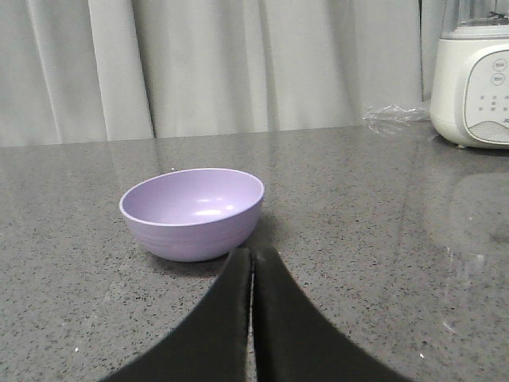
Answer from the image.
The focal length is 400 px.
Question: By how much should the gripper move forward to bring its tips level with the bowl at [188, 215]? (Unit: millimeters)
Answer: Roughly 276 mm.

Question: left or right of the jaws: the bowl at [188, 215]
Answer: It's left for the bowl at [188, 215].

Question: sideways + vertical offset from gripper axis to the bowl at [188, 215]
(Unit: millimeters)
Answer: Shift 67 mm to the left and 114 mm down.

